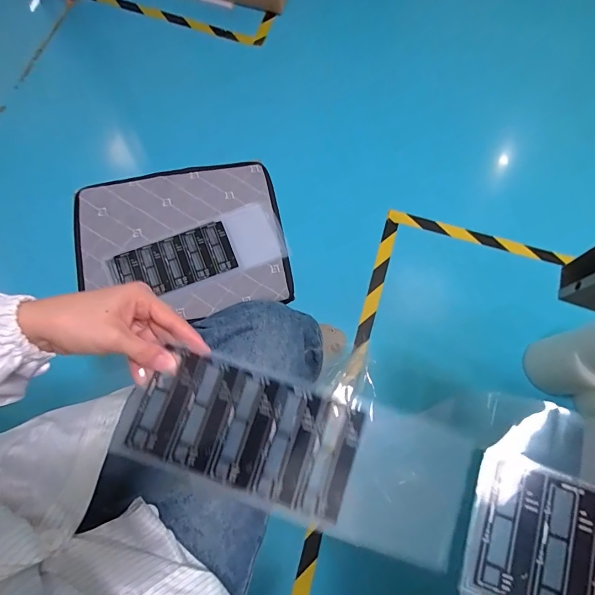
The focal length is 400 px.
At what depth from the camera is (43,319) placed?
12.01 inches

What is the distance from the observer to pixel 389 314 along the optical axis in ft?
3.634

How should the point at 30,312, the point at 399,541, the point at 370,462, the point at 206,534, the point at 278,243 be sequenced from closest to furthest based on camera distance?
the point at 30,312 < the point at 206,534 < the point at 278,243 < the point at 399,541 < the point at 370,462

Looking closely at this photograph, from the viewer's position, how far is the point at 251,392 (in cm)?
32.3

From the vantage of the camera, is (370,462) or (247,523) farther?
(370,462)

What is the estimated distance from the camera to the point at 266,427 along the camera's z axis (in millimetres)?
317

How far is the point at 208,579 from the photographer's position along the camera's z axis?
1.216ft

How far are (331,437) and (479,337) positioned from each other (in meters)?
0.920

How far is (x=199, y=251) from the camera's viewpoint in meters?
0.642

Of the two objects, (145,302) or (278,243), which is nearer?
(145,302)

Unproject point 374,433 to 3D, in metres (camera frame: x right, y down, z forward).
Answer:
(0.203, 0.357, 1.048)

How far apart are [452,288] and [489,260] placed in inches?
5.12

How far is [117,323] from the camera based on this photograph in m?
0.313

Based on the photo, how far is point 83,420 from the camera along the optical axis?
464mm

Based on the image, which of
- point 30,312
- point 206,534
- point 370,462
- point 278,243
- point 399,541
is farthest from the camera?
point 370,462

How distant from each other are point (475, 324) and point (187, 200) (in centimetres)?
85.0

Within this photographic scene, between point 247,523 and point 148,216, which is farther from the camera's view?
point 148,216

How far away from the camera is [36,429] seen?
1.476 feet

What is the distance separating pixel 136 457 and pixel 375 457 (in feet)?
2.763

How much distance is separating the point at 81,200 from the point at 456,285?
959 millimetres

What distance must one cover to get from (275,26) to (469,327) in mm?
1204

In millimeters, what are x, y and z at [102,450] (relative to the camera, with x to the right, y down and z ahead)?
(-211, 165, 431)

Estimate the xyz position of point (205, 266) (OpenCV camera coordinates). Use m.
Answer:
(-0.146, -0.049, 0.634)
